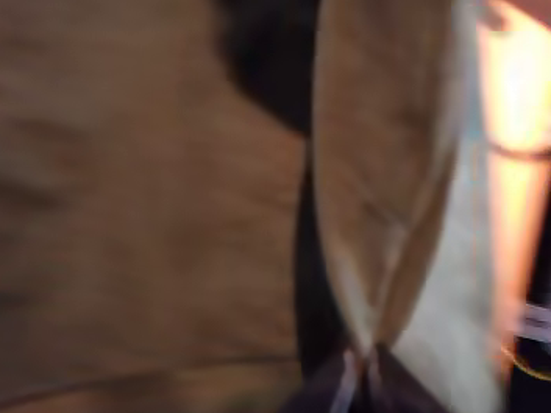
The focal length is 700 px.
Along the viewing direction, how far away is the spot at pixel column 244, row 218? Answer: 26.6 cm.
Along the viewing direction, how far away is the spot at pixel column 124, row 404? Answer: 26.5 cm.
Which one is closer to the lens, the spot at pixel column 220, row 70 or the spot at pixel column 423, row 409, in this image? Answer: The spot at pixel column 423, row 409.
